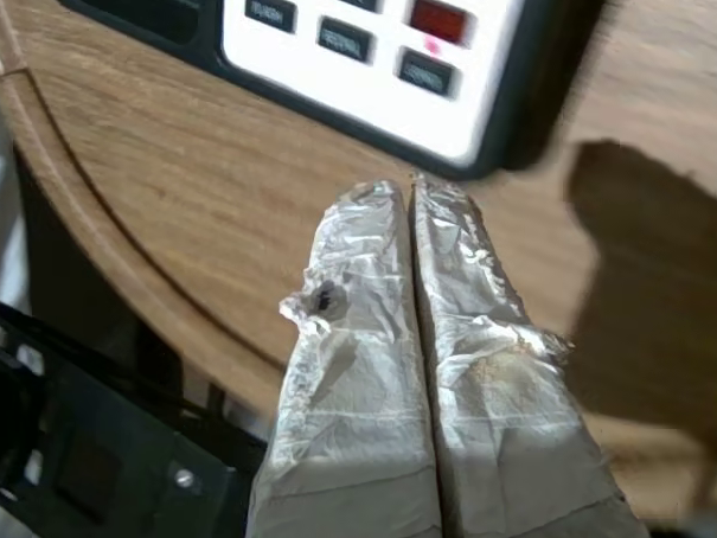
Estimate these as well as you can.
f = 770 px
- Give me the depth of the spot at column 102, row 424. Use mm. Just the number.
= 532
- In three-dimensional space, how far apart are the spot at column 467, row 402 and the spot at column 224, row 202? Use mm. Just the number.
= 180
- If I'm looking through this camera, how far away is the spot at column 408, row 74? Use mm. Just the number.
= 169
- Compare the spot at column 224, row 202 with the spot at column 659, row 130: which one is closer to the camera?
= spot at column 659, row 130
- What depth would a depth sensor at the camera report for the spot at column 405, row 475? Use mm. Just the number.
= 75
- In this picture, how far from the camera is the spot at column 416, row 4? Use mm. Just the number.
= 160
